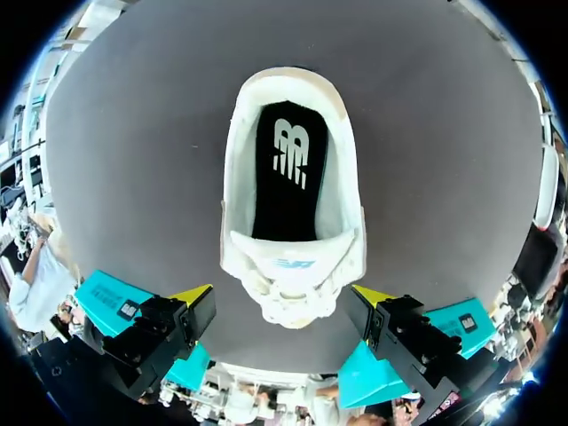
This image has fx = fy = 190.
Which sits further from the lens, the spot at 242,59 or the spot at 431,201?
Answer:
Of the spot at 431,201 and the spot at 242,59, the one sitting further away is the spot at 431,201.
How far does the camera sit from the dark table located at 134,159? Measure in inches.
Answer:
The depth of the dark table located at 134,159 is 8.0 inches.
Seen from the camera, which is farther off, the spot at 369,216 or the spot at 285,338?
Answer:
Checking the spot at 369,216 against the spot at 285,338, the farther from the camera turns out to be the spot at 285,338.
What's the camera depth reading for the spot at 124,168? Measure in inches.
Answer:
In camera coordinates, the spot at 124,168 has a depth of 8.3 inches.
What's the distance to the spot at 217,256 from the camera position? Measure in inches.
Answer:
As far as I can tell, the spot at 217,256 is 10.1 inches from the camera.
